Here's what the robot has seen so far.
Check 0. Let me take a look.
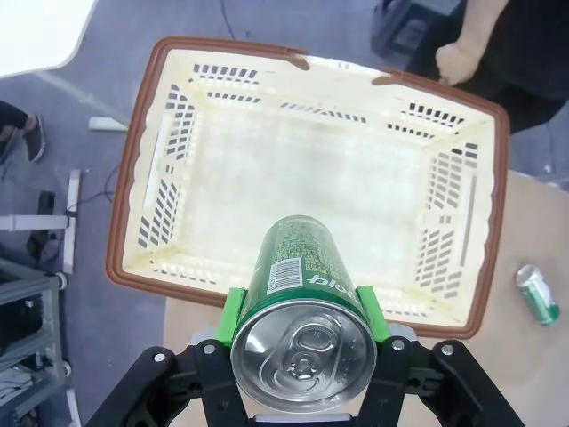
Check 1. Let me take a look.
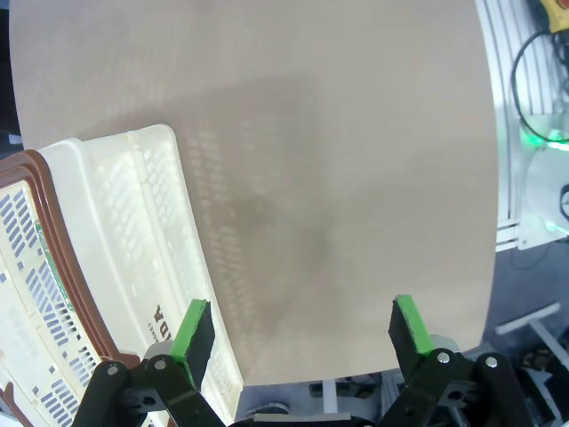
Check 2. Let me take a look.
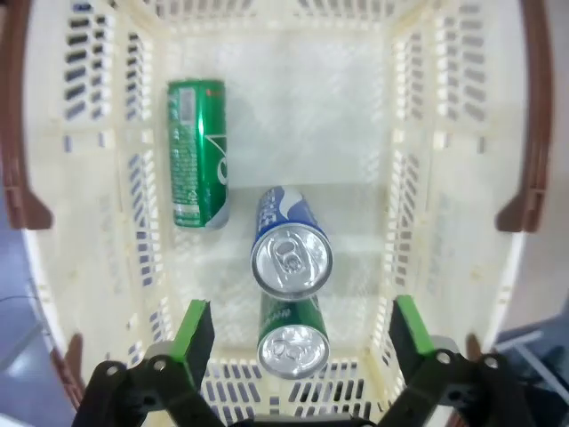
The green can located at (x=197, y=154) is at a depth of 25 centimetres.
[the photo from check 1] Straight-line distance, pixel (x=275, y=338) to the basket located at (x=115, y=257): 27 centimetres.
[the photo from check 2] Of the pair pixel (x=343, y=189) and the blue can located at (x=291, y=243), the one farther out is pixel (x=343, y=189).
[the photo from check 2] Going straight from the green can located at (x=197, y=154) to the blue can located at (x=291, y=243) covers 12 centimetres.
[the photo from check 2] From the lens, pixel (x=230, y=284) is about 34 centimetres away.
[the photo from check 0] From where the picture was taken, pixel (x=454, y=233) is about 36 centimetres away.
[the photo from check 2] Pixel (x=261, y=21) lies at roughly 25 centimetres from the camera.
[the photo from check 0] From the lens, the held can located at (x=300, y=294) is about 11 centimetres away.
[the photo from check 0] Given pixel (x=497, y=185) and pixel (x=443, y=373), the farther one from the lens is pixel (x=497, y=185).
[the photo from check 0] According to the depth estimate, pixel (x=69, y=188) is 133 centimetres from the camera.
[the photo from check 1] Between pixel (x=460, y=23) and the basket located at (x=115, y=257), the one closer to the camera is the basket located at (x=115, y=257).
